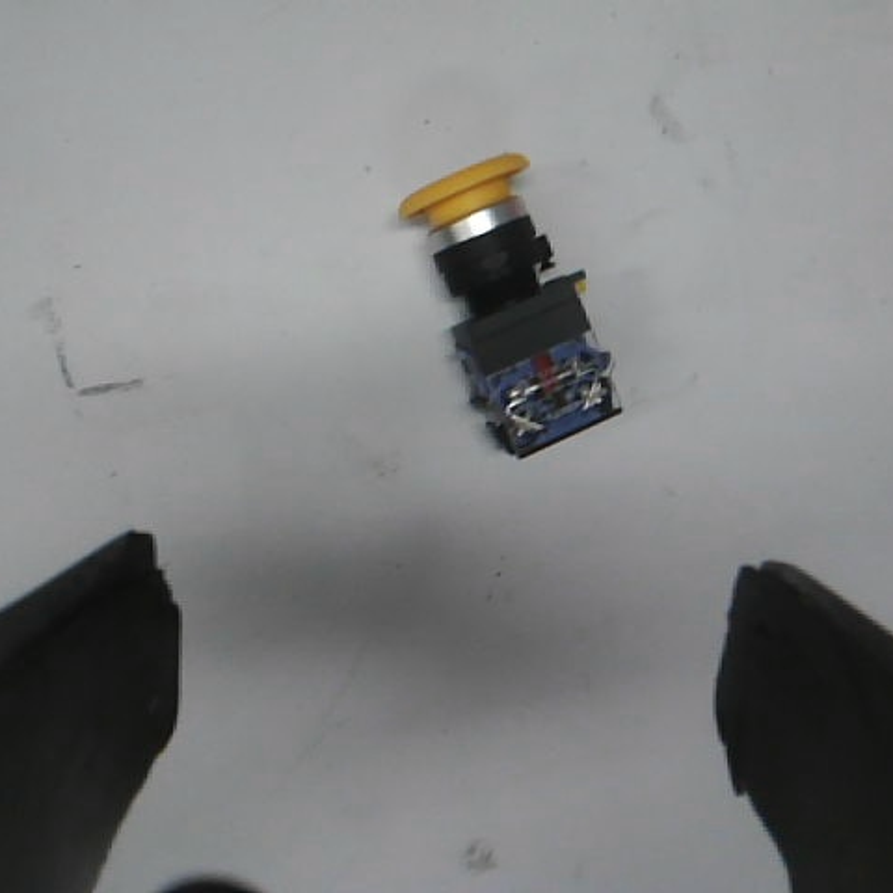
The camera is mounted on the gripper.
Q: Jaw opening for the yellow cap near (477, 186), in metres? A rough figure will do. Just the number.
A: 0.01
Q: how long the yellow cap near (477, 186) is, in metres? A rough figure will do. Just the number.
A: 0.03
